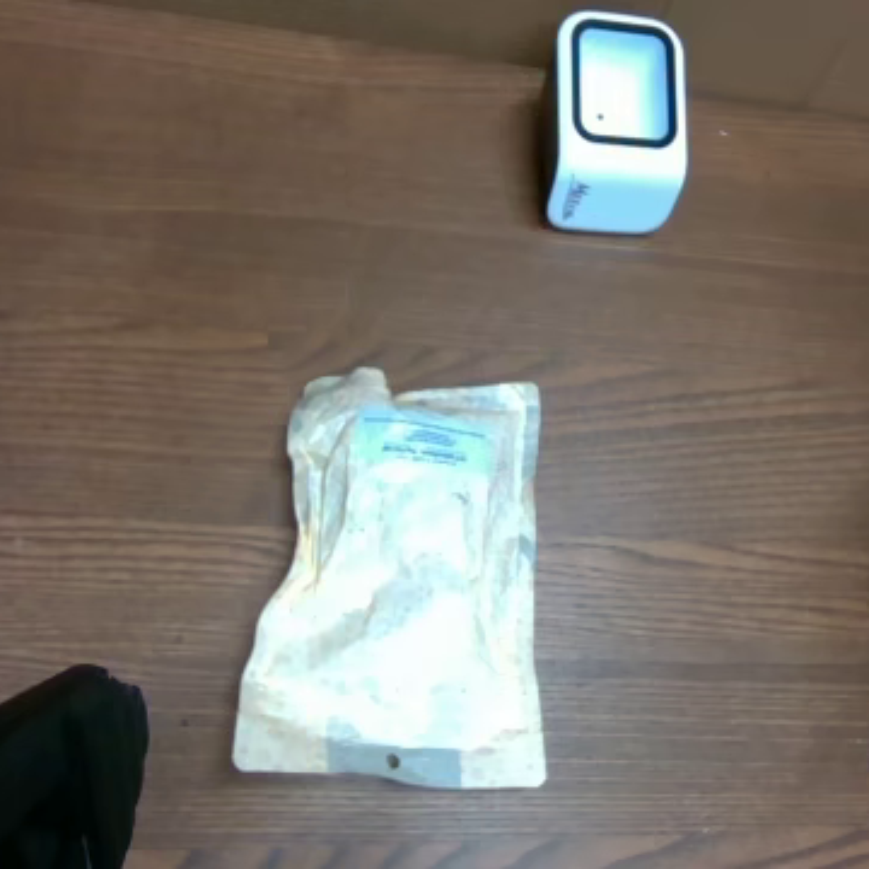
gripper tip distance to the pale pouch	32.0 centimeters
